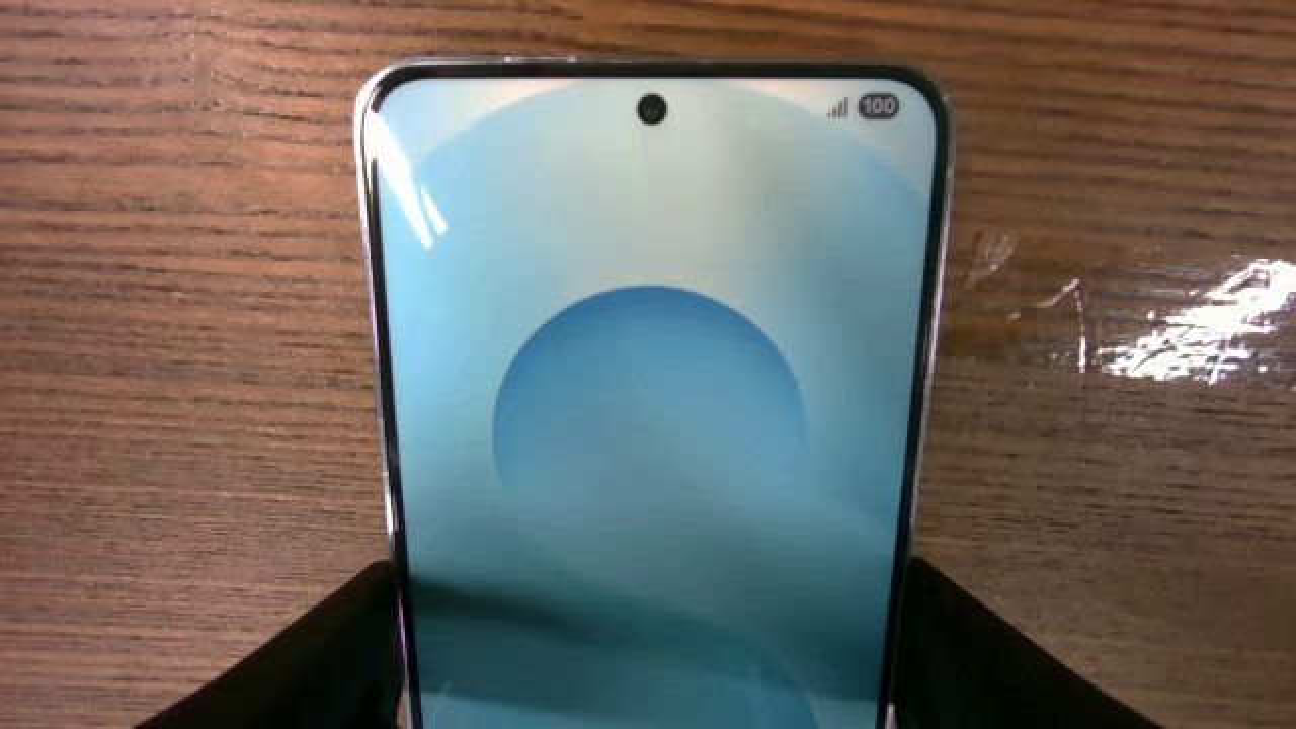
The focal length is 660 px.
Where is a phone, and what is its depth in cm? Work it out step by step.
Pixel: (655, 223)
Edge pixels: (379, 393), (926, 393)
Span in pixels = 926 - 379 = 547 px
Actual span ~ 6.6 cm
Depth = focal length * actual span / span in pixels = 660 * 6.6 / 547 = 8.0 cm
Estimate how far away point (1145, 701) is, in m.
0.105
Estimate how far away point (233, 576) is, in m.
0.100
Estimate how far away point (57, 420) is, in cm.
9.4
